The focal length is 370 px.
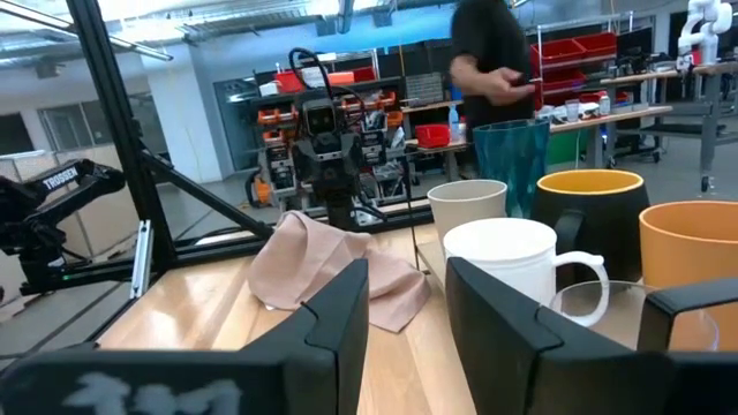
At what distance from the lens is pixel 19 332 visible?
2452 mm

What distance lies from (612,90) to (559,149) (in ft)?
3.21

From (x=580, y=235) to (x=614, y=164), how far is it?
14.092 feet

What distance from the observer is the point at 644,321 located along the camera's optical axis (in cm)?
12.1

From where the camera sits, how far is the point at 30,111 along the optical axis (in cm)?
401.1

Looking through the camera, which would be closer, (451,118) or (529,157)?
(529,157)

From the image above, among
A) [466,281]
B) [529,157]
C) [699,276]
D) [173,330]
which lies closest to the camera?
[466,281]

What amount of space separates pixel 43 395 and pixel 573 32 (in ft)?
17.55

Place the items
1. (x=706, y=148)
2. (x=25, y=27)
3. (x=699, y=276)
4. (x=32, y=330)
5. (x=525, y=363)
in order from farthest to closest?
(x=25, y=27) > (x=706, y=148) > (x=32, y=330) > (x=699, y=276) > (x=525, y=363)

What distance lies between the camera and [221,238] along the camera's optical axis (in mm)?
826

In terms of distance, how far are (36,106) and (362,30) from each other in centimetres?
381.3

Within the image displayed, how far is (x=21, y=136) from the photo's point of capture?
3.92m

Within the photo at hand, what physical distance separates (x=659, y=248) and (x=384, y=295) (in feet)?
1.05

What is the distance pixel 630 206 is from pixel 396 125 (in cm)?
203.4

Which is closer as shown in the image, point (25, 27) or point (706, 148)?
point (706, 148)

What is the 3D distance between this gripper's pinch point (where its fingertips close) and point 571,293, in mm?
160

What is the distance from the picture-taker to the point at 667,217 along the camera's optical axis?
0.855 feet

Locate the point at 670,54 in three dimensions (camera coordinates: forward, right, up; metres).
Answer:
(3.396, 2.766, 1.419)

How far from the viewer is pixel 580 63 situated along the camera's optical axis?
12.731ft

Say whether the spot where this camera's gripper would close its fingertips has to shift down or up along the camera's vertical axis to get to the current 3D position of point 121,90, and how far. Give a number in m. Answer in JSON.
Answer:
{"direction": "up", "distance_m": 0.228}

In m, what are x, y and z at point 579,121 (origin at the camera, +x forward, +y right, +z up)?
(2.474, 1.398, 0.582)

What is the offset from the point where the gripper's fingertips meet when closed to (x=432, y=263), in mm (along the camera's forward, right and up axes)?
(364, 69, -51)

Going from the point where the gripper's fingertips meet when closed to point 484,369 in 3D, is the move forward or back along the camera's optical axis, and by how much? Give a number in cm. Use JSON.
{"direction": "back", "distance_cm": 3.2}

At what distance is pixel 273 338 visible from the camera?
0.201 ft

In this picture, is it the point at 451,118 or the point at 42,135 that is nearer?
the point at 451,118

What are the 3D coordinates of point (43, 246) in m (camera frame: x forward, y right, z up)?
(0.702, -0.624, -0.072)

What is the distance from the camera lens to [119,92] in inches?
25.49
